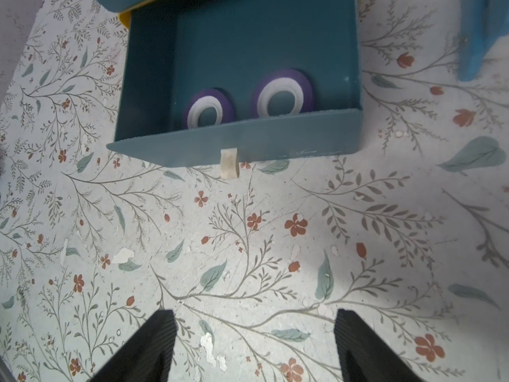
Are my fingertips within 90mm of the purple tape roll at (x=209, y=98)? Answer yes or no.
No
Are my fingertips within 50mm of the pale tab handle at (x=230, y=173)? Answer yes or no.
No
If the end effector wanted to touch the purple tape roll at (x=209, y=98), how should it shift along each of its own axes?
Left 46mm, up 61mm, forward 181mm
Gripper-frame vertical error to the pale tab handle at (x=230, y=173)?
Up 22mm
